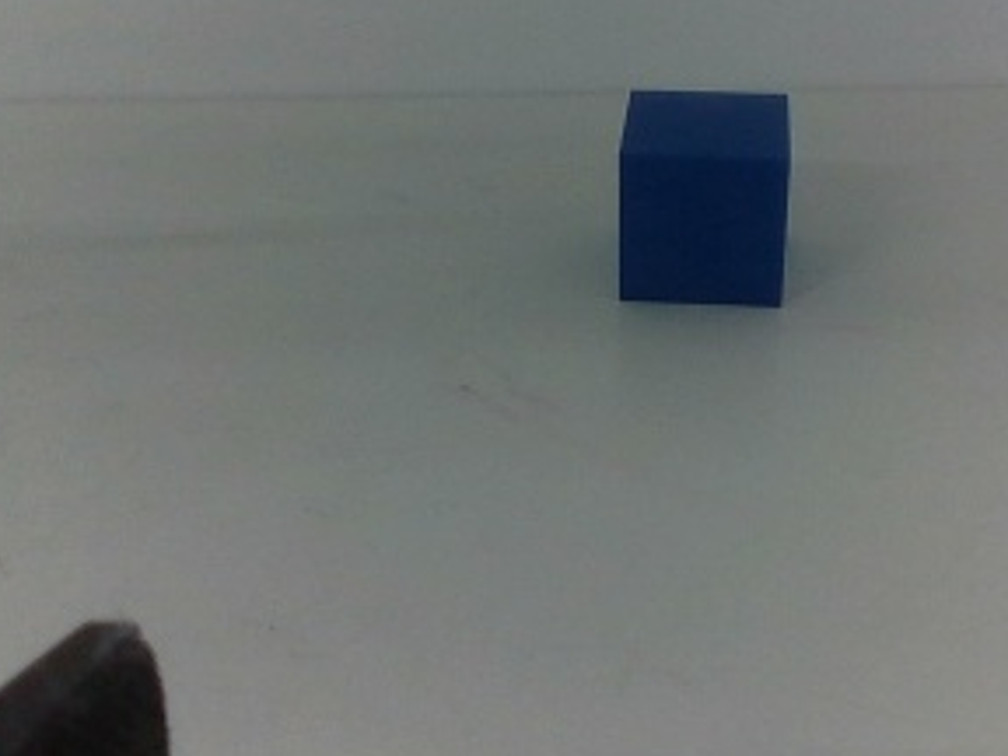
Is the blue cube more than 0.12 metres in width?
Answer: no
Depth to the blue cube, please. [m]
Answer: roughly 0.473 metres
